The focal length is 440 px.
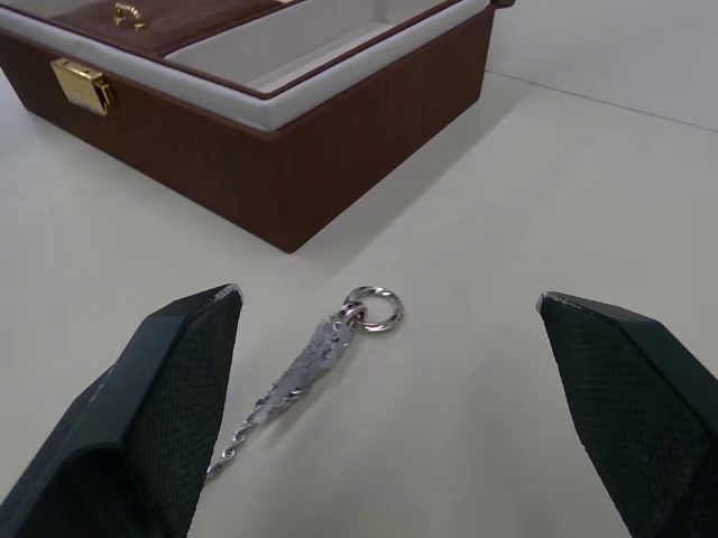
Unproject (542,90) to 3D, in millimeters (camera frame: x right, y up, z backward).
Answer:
(115, 114, -275)

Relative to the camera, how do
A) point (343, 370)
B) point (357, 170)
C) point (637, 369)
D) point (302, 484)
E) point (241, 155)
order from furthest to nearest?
1. point (357, 170)
2. point (241, 155)
3. point (343, 370)
4. point (302, 484)
5. point (637, 369)

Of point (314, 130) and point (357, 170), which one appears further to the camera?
point (357, 170)

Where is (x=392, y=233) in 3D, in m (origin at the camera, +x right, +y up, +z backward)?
(0.013, 0.015, -0.181)

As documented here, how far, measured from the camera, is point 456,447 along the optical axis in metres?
0.115

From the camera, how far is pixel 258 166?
15.2 cm

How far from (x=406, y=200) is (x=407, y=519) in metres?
0.130

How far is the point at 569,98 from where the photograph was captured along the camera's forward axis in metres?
0.266

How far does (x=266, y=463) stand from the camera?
115mm

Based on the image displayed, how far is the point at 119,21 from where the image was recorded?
8.38 inches

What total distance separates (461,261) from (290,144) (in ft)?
0.251

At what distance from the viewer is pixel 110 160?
8.84 inches

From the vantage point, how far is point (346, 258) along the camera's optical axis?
171mm

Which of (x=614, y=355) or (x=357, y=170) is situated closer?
(x=614, y=355)

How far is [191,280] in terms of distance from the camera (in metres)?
0.164

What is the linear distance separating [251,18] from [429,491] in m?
0.231

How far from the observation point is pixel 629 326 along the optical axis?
0.074 meters

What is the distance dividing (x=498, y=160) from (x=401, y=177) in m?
0.051

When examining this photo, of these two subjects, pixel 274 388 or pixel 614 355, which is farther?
pixel 274 388

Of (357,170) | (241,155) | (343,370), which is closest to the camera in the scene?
(343,370)

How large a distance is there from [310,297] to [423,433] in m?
0.061

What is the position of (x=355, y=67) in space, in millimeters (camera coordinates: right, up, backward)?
(-2, 75, -162)

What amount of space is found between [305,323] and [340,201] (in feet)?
0.201
